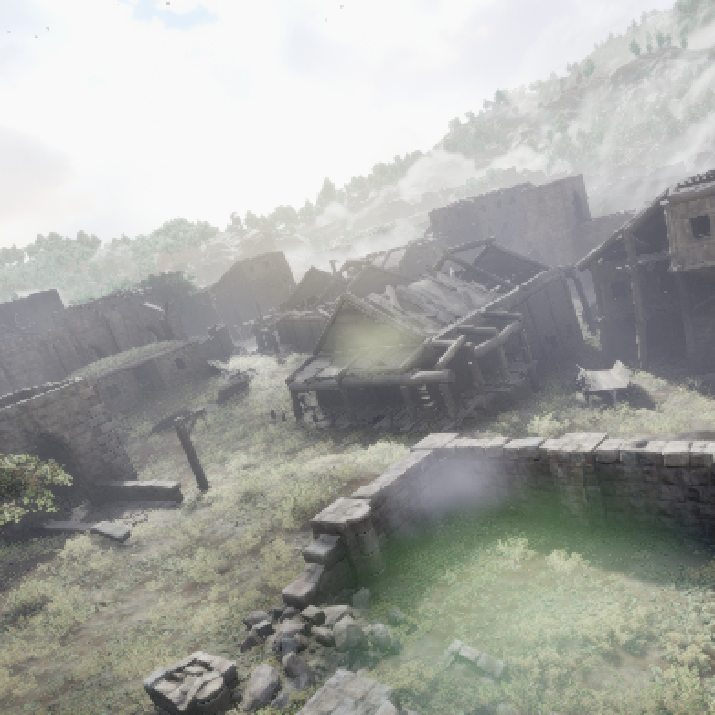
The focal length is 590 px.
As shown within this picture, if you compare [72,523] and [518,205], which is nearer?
[72,523]

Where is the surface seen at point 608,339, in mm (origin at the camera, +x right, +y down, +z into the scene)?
(14159, -954, 31950)

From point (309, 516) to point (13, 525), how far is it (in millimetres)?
12229

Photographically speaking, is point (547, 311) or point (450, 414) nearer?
point (450, 414)

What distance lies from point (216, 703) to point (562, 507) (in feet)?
33.2

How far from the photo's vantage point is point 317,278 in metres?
60.2

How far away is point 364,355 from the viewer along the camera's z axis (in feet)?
104

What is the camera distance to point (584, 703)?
9682 mm

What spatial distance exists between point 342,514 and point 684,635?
8561mm

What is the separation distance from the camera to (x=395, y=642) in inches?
488

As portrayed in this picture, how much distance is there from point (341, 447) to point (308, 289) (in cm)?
3366

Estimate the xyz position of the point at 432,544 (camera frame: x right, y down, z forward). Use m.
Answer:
(2.26, 5.59, 16.88)

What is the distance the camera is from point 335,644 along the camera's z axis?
12595 millimetres

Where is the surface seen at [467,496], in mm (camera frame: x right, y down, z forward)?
(3620, 4587, 18565)

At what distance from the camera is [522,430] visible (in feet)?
78.4

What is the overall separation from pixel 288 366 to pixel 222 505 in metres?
25.3

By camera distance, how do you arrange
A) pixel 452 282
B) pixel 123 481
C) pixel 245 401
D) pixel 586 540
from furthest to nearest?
pixel 245 401
pixel 452 282
pixel 123 481
pixel 586 540

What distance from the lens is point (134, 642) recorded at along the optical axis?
48.2ft

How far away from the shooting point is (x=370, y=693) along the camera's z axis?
8788 millimetres

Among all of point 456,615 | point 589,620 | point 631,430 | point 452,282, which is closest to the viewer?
point 589,620

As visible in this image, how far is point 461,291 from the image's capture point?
33.7m

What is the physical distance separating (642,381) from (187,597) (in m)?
22.5

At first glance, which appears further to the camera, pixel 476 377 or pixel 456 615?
pixel 476 377
